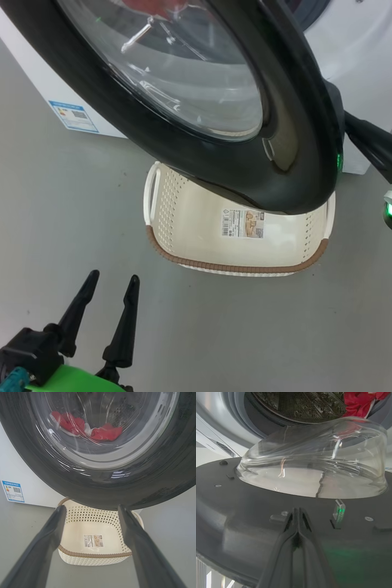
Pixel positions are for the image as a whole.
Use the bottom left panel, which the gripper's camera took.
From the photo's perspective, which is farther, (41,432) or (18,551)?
(18,551)

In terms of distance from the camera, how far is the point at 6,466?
16.87 inches

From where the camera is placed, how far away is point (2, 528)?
0.484 m

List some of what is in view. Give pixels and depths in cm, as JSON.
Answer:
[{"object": "red clothes", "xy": [105, 432], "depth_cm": 41.9}]

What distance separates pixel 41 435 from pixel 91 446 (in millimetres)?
148

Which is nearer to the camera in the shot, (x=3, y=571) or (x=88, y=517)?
(x=3, y=571)

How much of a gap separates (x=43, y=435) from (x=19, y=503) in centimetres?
35.6

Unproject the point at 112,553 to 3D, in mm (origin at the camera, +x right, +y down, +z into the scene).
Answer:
(55, 237, 508)

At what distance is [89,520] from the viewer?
58.0 centimetres

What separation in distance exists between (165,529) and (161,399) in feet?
1.833

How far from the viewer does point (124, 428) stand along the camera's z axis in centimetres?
39.6

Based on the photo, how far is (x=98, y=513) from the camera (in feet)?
1.852

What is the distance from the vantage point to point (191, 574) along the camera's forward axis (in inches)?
20.46

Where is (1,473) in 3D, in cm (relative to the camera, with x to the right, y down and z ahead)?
(-34.1, -5.9, 44.8)

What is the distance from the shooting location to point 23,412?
29.8 cm

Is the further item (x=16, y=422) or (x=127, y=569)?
(x=127, y=569)

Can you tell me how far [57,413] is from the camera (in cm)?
37.2

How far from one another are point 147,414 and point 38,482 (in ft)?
1.338
